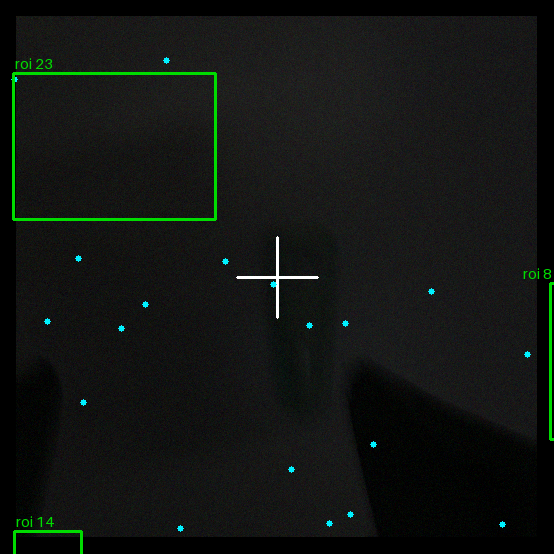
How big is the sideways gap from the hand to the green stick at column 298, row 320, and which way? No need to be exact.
0.04 meters right
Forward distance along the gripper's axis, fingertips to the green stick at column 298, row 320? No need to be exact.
0.07 meters
